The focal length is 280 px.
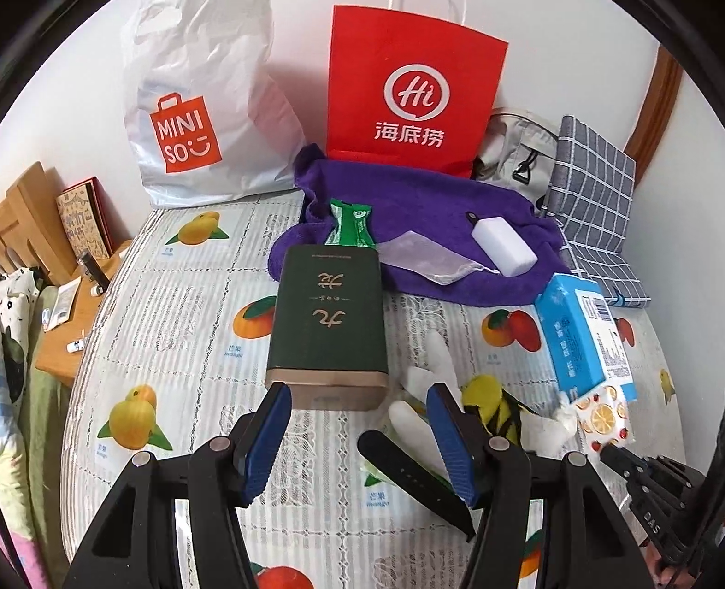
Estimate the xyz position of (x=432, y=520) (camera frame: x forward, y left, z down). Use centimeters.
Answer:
(16.1, -5.5, 17.0)

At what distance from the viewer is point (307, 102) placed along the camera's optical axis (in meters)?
0.391

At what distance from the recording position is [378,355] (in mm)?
178

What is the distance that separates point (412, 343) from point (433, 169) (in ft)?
0.916

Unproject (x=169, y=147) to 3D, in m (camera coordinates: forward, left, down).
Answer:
(0.248, 0.228, -0.182)

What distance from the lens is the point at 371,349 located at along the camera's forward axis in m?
0.180

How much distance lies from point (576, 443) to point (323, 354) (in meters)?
0.275

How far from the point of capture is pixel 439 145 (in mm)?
361

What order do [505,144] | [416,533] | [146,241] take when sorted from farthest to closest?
1. [505,144]
2. [146,241]
3. [416,533]

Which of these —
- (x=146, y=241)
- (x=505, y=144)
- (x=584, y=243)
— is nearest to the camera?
(x=146, y=241)

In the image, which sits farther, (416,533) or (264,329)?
(264,329)

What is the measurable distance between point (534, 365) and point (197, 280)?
1.231 ft

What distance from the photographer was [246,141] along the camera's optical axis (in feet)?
0.888

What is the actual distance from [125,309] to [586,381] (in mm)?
489

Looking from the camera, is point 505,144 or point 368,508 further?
point 505,144

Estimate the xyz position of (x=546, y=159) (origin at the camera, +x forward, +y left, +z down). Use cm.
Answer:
(35.6, -30.2, -23.0)

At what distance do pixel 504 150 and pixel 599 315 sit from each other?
293 millimetres

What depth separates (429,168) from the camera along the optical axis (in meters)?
0.393

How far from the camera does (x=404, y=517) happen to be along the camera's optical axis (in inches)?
6.37

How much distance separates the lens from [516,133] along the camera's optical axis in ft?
1.148

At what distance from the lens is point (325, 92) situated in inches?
15.08

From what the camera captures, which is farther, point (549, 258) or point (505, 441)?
point (549, 258)

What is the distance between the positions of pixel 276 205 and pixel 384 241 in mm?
155
